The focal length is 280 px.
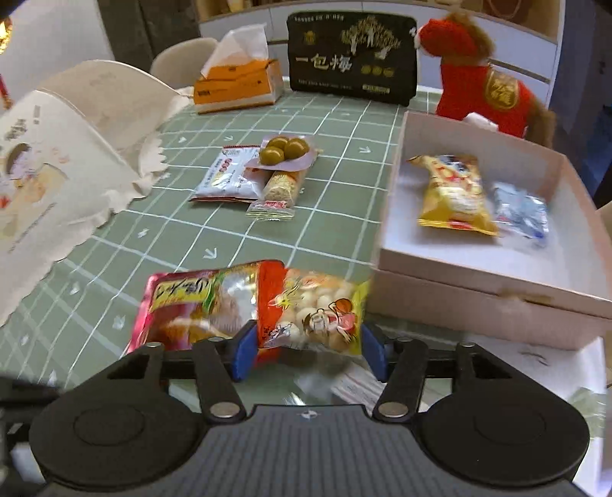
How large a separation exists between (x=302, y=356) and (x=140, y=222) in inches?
9.60

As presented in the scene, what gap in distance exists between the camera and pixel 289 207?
0.839 ft

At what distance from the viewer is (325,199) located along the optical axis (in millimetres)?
275

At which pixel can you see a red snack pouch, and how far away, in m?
[191,302], 0.197 m

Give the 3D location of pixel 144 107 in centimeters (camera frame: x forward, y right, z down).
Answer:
(49.3, -37.0, -33.9)

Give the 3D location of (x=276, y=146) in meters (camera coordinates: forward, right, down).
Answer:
(0.289, -0.035, -0.121)

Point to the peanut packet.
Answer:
(312, 308)

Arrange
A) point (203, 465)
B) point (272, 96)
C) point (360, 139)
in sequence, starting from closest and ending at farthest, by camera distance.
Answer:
point (203, 465), point (360, 139), point (272, 96)

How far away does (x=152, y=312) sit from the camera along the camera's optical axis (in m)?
0.195

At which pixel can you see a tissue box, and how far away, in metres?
[237, 84], 0.410 metres

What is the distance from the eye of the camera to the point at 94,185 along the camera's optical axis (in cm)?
29.6

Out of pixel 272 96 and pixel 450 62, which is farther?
pixel 272 96

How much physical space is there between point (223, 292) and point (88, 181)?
284 millimetres

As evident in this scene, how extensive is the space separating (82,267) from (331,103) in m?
0.442

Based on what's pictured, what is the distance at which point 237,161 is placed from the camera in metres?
0.305

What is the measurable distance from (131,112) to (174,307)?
547 millimetres

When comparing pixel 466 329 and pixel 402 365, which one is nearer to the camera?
pixel 402 365

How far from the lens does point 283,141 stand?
0.290m

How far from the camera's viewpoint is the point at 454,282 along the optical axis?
0.143 m

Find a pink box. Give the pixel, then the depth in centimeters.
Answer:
[478,306], 14.9 centimeters

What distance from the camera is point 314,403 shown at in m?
0.163

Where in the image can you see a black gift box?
[352,57]
